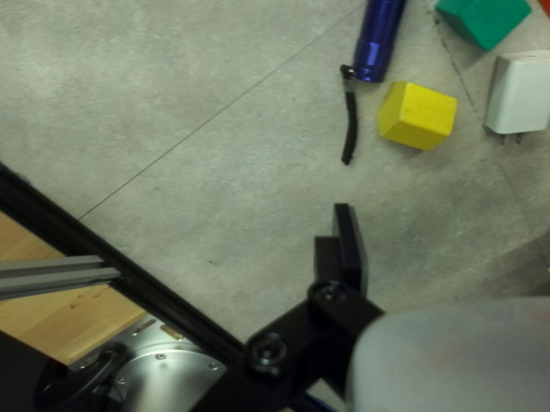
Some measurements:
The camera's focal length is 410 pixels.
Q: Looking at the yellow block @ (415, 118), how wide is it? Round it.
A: about 5 cm
